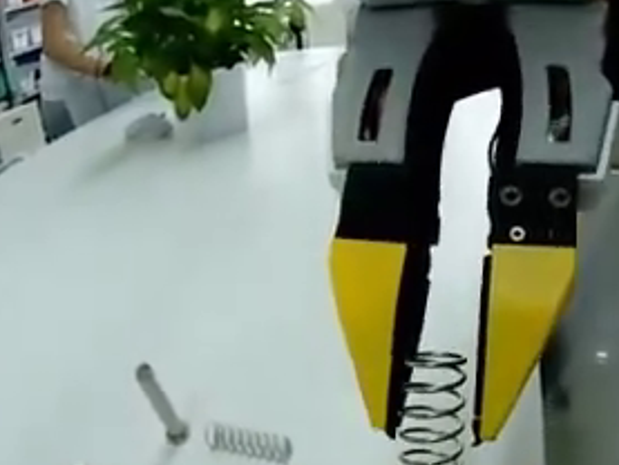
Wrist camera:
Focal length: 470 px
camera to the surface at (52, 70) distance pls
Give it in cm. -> 128.9 centimetres
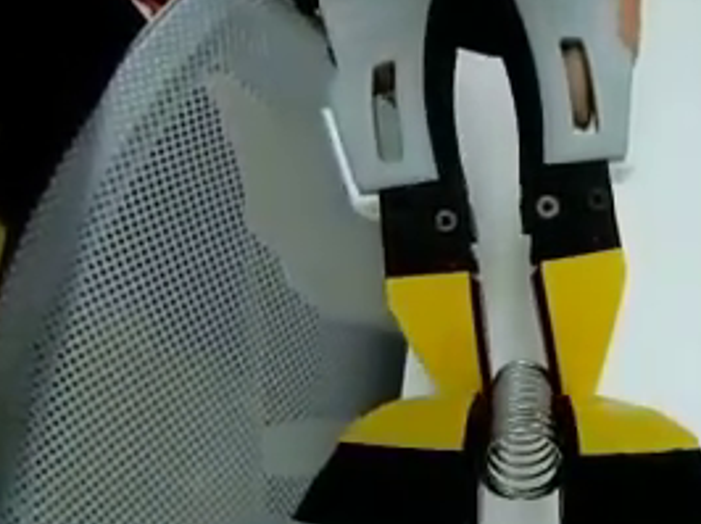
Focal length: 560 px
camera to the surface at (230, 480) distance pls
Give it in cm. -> 25.0 centimetres
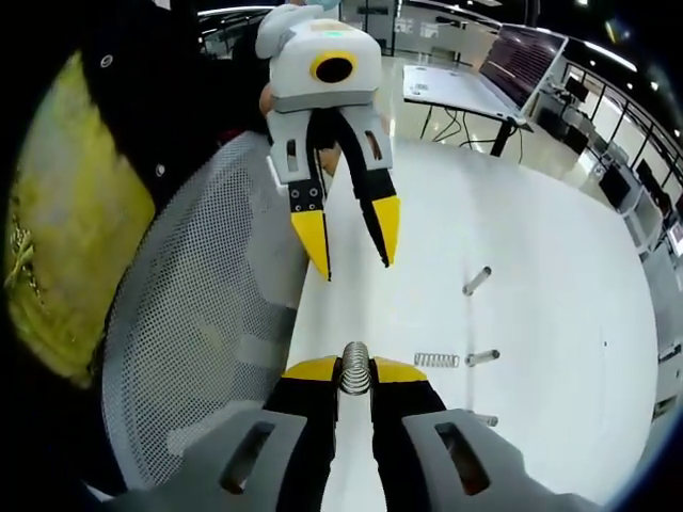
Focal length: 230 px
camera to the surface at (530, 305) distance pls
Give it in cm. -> 25.9 centimetres
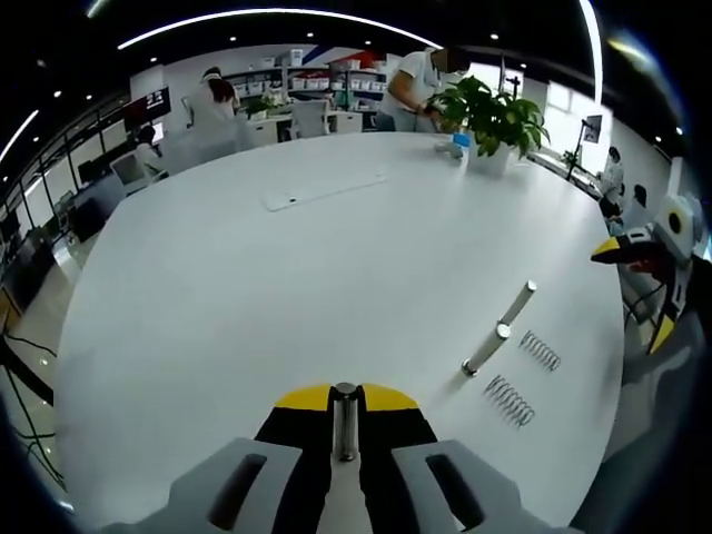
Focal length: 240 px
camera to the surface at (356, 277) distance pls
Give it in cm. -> 25.4 centimetres
